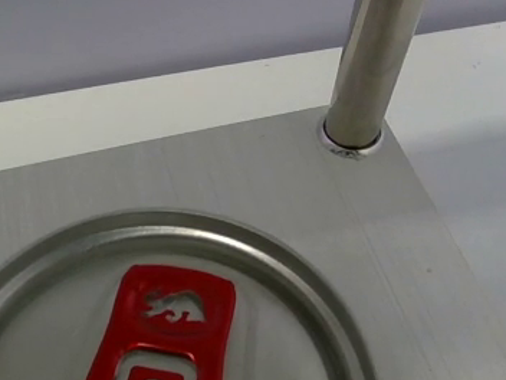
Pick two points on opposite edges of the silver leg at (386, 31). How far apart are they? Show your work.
True span ≈ 2.3 cm
Edges: (352, 20), (410, 39)
Span in pixels = √((410 - 352)² + (39 - 20)²) = 61 px
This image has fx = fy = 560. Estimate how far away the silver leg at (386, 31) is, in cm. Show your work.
Depth = focal length · true span / span in pixels = 560 · 2.3 / 61 = 21.1 cm
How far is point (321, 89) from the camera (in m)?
0.365
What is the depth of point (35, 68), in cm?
35.1
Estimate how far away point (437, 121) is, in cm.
35.1
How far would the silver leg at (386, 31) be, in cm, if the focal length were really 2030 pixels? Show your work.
Depth = focal length · true span / span in pixels = 2030 · 2.3 / 61 = 76.5 cm
